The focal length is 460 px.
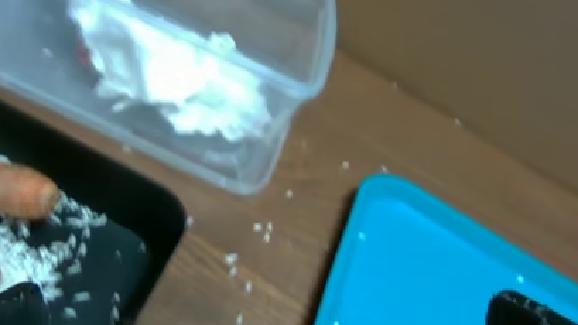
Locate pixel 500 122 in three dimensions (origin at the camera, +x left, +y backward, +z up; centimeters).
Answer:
(-27.0, -59.5, 5.2)

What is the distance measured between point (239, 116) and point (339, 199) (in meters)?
0.120

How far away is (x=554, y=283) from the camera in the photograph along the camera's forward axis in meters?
0.426

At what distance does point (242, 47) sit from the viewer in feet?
1.553

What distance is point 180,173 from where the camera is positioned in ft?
1.090

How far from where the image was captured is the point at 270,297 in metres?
0.297

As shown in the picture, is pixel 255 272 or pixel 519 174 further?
pixel 519 174

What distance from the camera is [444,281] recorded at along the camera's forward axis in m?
0.378

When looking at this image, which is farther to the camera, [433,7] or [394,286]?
[433,7]

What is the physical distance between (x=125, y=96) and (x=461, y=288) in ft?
0.994

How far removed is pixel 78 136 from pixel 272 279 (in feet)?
0.543

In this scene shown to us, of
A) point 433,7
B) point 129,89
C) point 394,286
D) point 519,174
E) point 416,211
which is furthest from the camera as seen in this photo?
point 519,174

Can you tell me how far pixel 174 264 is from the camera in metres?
0.281

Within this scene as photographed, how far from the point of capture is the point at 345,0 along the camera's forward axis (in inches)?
22.30

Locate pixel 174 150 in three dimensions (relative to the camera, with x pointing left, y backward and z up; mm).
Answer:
(85, -336, 9)

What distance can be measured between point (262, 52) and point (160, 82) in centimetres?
17.7

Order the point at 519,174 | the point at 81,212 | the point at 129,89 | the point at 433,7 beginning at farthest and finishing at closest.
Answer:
the point at 519,174 > the point at 433,7 > the point at 129,89 > the point at 81,212

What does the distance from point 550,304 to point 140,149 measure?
0.376 meters

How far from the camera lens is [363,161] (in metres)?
0.449

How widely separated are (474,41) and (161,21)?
413 mm

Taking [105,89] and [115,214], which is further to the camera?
[105,89]

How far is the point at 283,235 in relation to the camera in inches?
13.32

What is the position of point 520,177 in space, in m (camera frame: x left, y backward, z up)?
(-0.287, -0.581, -0.018)
